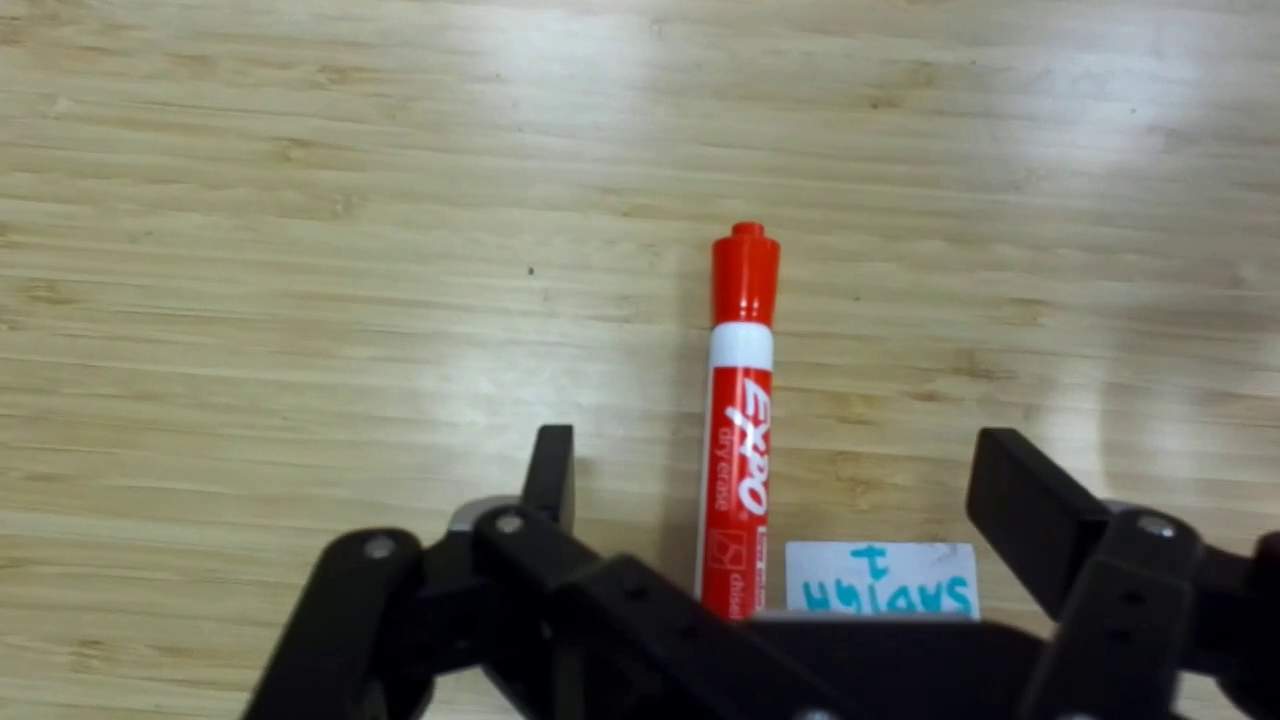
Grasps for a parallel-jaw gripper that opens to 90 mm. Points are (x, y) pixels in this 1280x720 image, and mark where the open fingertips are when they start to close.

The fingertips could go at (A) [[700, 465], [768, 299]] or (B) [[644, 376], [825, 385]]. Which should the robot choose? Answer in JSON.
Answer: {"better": "B", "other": "too_narrow"}

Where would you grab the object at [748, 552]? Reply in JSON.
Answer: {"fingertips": [[662, 401], [807, 413]]}

